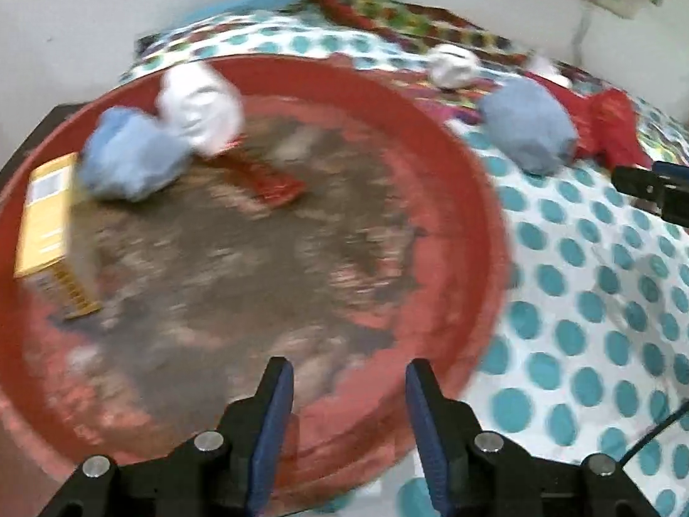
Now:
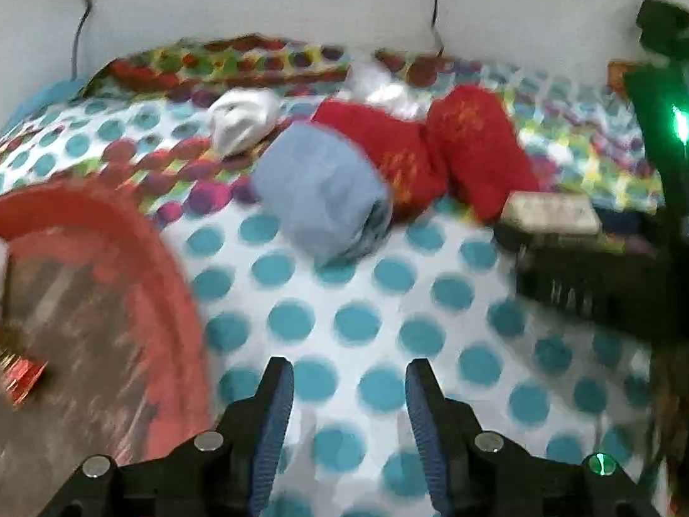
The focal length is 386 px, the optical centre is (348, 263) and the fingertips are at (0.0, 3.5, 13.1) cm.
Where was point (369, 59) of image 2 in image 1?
[543, 53]
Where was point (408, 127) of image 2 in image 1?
[583, 102]
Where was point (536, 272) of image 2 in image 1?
[678, 198]
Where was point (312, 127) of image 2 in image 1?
[534, 83]
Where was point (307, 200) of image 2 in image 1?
[527, 126]
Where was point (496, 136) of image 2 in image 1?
[629, 127]
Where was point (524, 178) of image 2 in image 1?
[640, 160]
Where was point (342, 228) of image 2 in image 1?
[552, 149]
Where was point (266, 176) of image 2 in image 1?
[497, 105]
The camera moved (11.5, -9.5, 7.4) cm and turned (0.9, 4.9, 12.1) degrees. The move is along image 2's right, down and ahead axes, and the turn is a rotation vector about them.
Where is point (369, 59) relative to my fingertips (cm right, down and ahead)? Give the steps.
Same point in image 1: (543, 53)
Lens distortion: too large to triangulate
Depth ≈ 27.7 cm
Right of the camera ≈ 1.7 cm
Down from the camera ≈ -16.2 cm
From the fingertips = (right, down, depth) - fingertips = (1.7, -16.2, 27.7) - (0.0, 3.5, 13.1) = (1.7, -19.7, 14.6) cm
Between the fingers? no
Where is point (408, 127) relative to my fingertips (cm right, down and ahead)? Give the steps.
Same point in image 1: (583, 102)
Lens distortion: too large to triangulate
Depth ≈ 21.9 cm
Right of the camera ≈ 3.6 cm
Down from the camera ≈ -8.1 cm
From the fingertips = (right, down, depth) - fingertips = (3.6, -8.1, 21.9) - (0.0, 3.5, 13.1) = (3.6, -11.6, 8.8) cm
Between the fingers? no
